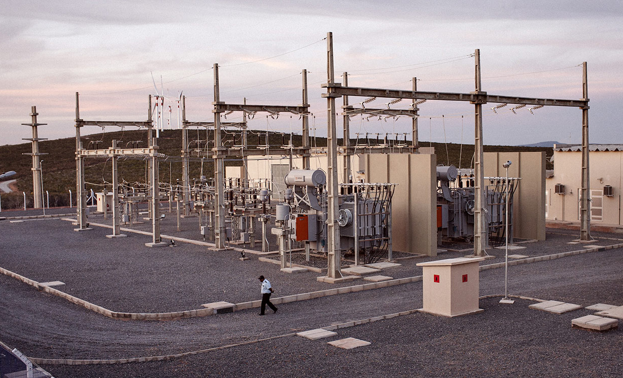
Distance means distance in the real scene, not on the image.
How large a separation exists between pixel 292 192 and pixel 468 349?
11882 mm

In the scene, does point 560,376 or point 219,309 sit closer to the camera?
point 560,376

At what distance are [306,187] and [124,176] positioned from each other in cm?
6344

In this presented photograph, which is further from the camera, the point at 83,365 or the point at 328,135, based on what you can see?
the point at 328,135

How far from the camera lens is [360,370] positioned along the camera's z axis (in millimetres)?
9902

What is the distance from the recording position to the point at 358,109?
72.3 feet

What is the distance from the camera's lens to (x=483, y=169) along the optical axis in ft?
71.1

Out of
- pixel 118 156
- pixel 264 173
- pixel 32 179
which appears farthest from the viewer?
pixel 32 179

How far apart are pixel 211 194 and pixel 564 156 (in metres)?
18.1

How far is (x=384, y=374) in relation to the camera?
967cm

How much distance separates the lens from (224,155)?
2471cm

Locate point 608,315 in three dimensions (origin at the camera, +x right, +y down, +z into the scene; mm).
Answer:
(6382, 2705, 12922)

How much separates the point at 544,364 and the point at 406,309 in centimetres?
464

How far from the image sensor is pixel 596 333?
11.7 meters

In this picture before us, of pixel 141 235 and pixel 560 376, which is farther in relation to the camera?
pixel 141 235

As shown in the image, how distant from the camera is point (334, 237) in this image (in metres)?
17.9

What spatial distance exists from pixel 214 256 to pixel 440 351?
13.6 metres

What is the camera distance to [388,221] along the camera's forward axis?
21.4m

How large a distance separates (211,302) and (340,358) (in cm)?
544

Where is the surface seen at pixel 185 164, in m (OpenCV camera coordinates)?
(-7.48, -1.45, 36.88)

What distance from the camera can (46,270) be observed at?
20.4 meters

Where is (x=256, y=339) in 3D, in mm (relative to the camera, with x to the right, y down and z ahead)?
(-1064, 2935, 11981)

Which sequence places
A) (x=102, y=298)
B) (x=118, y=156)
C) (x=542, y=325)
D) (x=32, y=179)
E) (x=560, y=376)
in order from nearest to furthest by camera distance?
1. (x=560, y=376)
2. (x=542, y=325)
3. (x=102, y=298)
4. (x=118, y=156)
5. (x=32, y=179)
